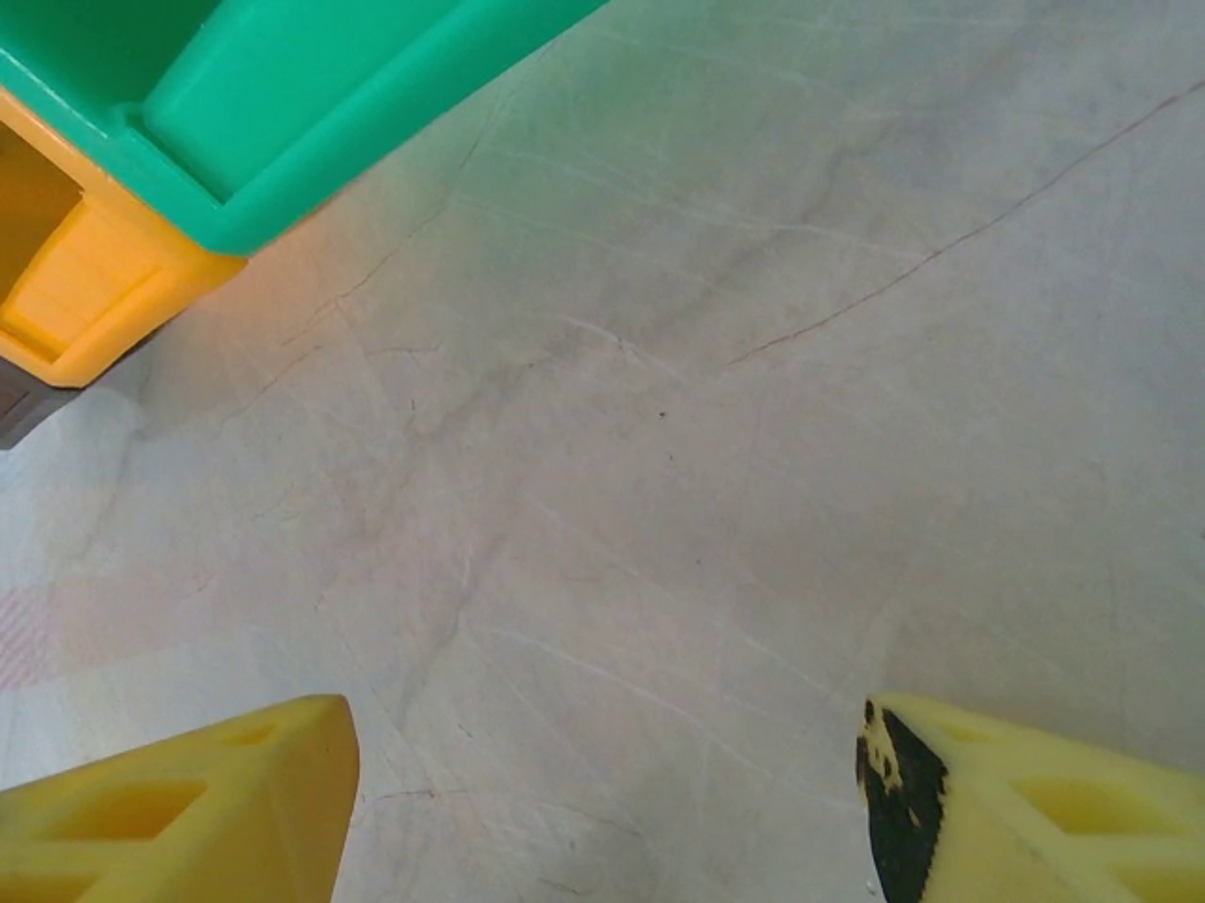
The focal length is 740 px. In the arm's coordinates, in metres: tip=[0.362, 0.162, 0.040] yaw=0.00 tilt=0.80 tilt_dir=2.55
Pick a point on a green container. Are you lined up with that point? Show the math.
Green container: pixel (232, 111)
Spot straight below the gripper: (722, 672)
Offset right in the image ≈ -0.061 m
Offset up in the image ≈ 0.089 m
Image right, in the arm's axes = (cos(yaw), sin(yaw)) = (cos(0.00), sin(0.00)) = (1.000, 0.000)
Image up, in the arm's axes = (-sin(yaw), cos(yaw)) = (0.000, 1.000)
Move = offset right × image right + offset up × image up = -0.061 × (1.000, 0.000) + 0.089 × (0.000, 1.000) = (-0.061, 0.089) m
New position = tip + move = (0.362, 0.162) + (-0.061, 0.089) = (0.301, 0.251) m
Distance to move = √((-0.061)² + 0.089²) = 0.108 m
Lined up (within 0.02 m)? 0.108 ≥ 0.02, so no
